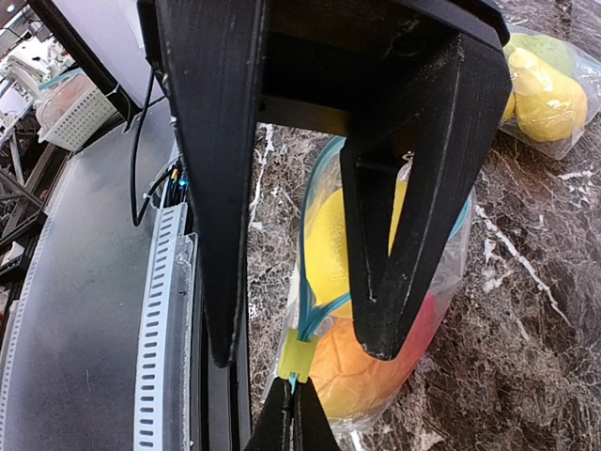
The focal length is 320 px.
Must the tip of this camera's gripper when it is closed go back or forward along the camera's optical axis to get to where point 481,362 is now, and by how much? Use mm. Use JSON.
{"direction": "forward", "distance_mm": 82}

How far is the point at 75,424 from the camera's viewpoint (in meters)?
0.26

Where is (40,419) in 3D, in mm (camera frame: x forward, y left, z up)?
(278, 329, -253)

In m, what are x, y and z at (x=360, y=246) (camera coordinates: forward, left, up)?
(0.090, -0.020, -0.006)

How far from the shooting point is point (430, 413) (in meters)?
0.17

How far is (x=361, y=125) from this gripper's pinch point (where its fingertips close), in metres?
0.09

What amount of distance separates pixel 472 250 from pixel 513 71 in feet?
0.55

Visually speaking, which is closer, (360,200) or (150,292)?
(360,200)

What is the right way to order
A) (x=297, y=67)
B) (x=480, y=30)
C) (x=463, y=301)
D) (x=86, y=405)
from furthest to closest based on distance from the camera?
(x=86, y=405), (x=463, y=301), (x=297, y=67), (x=480, y=30)

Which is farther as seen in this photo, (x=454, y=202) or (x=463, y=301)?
(x=463, y=301)

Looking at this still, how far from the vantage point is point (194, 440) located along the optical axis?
21.4 cm

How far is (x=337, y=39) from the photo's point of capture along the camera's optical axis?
66 mm

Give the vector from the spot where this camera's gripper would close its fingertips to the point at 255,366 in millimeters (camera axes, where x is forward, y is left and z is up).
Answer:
(141, 28, -58)

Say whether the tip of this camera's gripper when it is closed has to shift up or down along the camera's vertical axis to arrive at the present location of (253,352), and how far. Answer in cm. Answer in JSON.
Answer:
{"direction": "down", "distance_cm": 4.9}

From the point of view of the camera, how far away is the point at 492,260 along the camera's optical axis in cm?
20.7

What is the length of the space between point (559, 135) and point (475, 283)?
143mm

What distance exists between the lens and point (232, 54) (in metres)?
0.05

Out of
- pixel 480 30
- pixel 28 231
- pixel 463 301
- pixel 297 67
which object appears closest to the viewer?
pixel 480 30

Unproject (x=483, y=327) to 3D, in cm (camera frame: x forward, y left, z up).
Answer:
(18.7, -13.1, -6.9)

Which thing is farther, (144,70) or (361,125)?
(144,70)

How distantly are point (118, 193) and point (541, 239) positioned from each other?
54.0 cm

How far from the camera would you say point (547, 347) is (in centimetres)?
15.9

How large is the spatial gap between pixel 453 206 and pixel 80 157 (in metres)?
0.81

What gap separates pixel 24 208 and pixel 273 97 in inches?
143.95

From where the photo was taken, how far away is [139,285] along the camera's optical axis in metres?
0.33

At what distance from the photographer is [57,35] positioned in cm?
42.9

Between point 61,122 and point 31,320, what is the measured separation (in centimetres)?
46.0
